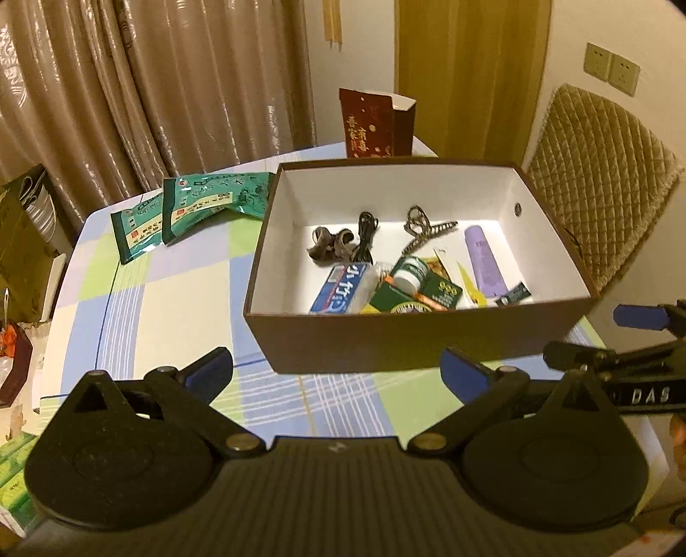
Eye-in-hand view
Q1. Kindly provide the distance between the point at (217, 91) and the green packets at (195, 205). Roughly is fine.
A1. Around 91 centimeters.

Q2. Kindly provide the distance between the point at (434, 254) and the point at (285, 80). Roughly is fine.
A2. Around 109 centimeters.

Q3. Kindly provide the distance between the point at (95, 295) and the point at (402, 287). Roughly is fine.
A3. Around 45 centimeters.

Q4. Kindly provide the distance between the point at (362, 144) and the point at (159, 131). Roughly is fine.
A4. Around 107 centimeters.

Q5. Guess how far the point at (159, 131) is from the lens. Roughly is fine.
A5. 109 centimeters or so.

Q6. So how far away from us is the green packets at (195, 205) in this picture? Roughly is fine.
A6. Close to 45 centimeters.

